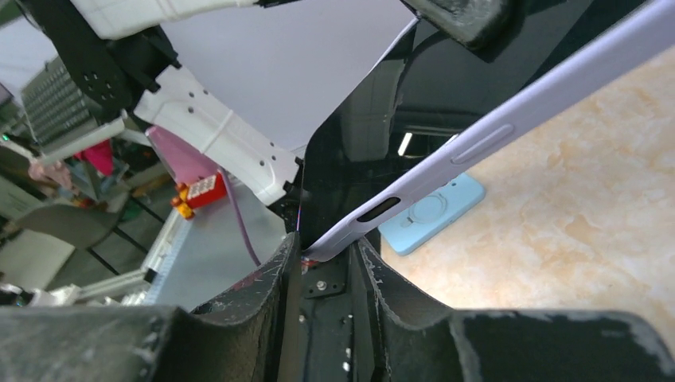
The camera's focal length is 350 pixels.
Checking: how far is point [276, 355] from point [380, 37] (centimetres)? 63.5
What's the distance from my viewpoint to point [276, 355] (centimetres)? 7.6
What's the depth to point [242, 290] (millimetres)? 87
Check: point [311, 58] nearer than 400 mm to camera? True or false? false
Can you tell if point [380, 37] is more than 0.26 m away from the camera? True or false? true
